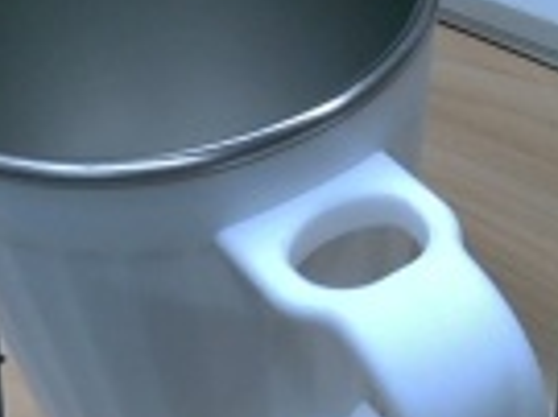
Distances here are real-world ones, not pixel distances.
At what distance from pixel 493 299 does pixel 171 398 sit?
6.1 centimetres

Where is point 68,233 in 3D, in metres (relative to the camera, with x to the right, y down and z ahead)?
(-0.028, 0.003, 0.120)

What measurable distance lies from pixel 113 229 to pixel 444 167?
0.153m

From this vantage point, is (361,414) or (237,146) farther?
(361,414)

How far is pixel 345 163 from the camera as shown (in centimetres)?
12.3

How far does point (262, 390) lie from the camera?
0.481 feet

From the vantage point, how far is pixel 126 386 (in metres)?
0.144

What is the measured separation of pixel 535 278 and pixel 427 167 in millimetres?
47

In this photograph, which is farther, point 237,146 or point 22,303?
point 22,303

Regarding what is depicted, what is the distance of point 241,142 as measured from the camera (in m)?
0.115

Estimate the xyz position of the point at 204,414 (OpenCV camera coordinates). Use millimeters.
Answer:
(-13, 35, 149)

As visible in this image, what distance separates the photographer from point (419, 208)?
0.118 meters

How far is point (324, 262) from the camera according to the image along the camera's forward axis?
0.422 feet

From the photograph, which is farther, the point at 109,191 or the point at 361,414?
the point at 361,414

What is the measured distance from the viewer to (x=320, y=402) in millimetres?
156

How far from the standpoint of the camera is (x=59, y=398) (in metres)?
0.157

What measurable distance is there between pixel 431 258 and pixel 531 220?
136mm

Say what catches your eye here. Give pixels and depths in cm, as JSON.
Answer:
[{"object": "white handle", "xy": [415, 377], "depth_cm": 10.3}, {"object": "mug", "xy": [167, 167], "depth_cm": 11.3}]
